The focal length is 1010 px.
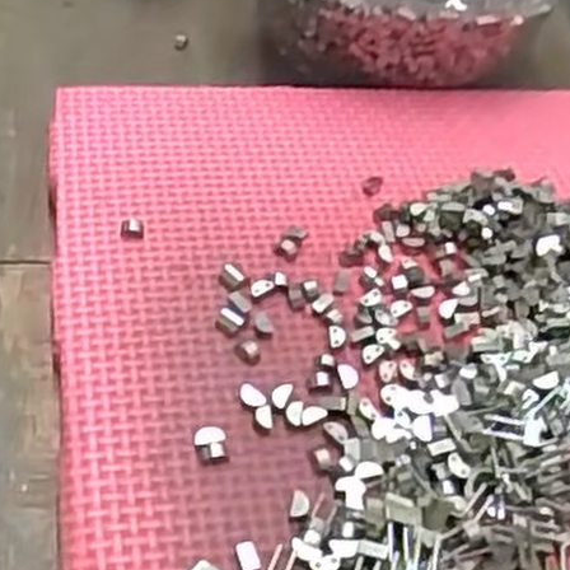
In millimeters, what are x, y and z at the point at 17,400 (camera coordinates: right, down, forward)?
(-66, 28, 245)

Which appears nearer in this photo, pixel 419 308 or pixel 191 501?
pixel 191 501

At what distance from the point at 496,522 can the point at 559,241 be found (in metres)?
0.10

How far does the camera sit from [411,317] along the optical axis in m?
0.26

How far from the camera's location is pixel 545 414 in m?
0.24

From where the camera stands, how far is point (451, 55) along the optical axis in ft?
1.09

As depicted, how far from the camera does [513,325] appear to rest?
0.26 metres

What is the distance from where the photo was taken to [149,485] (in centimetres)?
21.8

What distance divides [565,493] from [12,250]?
0.519 ft

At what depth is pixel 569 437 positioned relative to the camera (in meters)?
0.24

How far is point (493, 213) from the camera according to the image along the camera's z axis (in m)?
0.29

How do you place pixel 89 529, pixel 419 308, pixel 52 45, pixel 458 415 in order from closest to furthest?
pixel 89 529, pixel 458 415, pixel 419 308, pixel 52 45

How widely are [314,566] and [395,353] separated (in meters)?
0.06

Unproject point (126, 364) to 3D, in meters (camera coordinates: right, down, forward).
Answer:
(-0.038, 0.019, 0.241)

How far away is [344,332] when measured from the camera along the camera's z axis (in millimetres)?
254

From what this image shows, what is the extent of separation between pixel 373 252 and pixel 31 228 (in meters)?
0.10

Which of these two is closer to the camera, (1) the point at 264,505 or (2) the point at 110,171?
(1) the point at 264,505

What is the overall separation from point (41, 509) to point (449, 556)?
0.295ft

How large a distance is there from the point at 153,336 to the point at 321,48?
139mm

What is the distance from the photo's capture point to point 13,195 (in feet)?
0.96

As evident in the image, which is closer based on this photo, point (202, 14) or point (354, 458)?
point (354, 458)

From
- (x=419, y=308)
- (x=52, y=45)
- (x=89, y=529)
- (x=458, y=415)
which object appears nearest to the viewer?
(x=89, y=529)

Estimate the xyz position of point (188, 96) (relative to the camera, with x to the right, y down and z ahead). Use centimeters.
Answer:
(-3.1, -6.1, 32.1)
